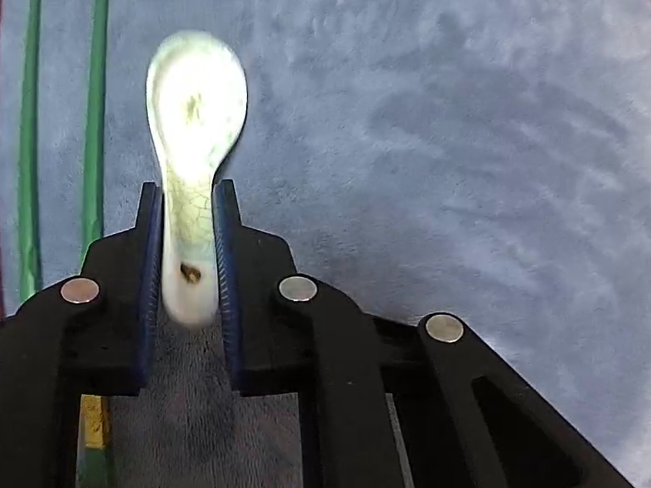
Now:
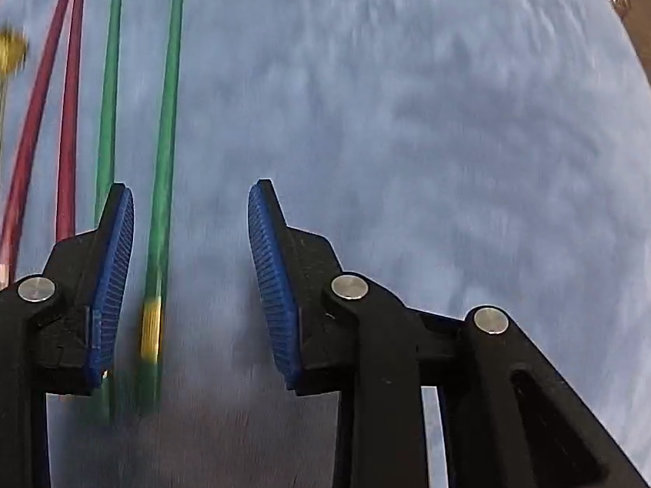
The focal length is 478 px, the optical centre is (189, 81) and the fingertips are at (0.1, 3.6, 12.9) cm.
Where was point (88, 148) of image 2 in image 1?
[9, 206]
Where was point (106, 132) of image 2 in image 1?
[27, 186]
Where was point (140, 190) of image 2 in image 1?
[69, 254]
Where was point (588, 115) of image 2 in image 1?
[611, 91]
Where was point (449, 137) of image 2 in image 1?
[443, 148]
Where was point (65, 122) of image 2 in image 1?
out of view
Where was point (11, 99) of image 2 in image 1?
out of view
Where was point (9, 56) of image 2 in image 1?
out of view
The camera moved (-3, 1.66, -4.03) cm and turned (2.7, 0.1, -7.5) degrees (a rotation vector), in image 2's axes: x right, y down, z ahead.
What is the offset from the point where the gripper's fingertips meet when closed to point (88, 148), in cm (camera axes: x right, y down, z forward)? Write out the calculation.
Same point in image 1: (9, 206)
Lens distortion: too large to triangulate
Estimated depth ~ 20.7 cm
Right of the camera ~ -4.5 cm
Down from the camera ~ 3.0 cm
From the fingertips = (right, down, depth) - fingertips = (-4.5, 3.0, 20.7) - (0.1, 3.6, 12.9) = (-4.6, -0.6, 7.8) cm
Would the fingertips close on that exact spot? no
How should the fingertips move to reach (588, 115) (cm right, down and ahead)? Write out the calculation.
Same point in image 1: (611, 91)
Lens distortion: too large to triangulate
Estimated depth ~ 18.7 cm
Right of the camera ~ 21.2 cm
Down from the camera ~ 1.8 cm
From the fingertips = (right, down, depth) - fingertips = (21.2, 1.8, 18.7) - (0.1, 3.6, 12.9) = (21.1, -1.8, 5.8) cm
Would the fingertips close on that exact spot? no
